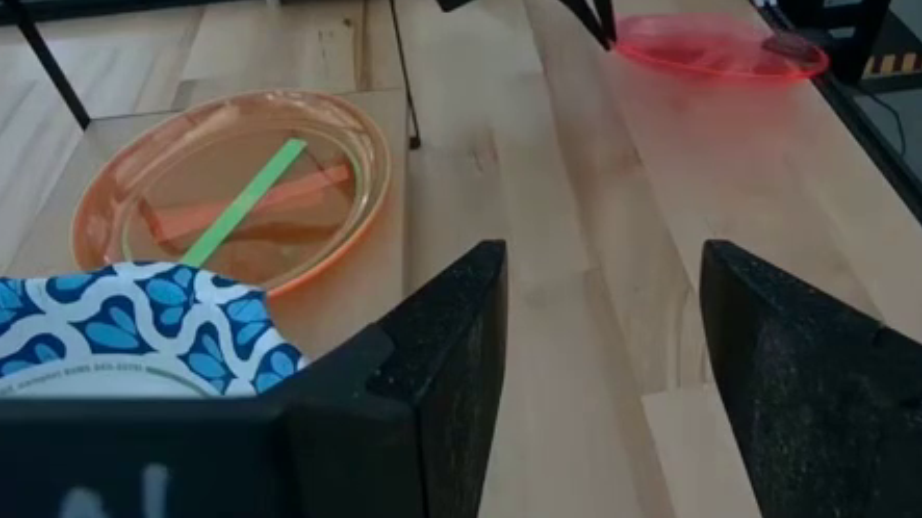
Question: Quick check: fingertips to the orange plate at (163,188), along the approach axis, how far?
Answer: Estimated 23.6 cm.

Question: By how much, and which way, is the orange plate at (163,188) off to the side of the gripper?
Answer: 22.1 cm left or so.

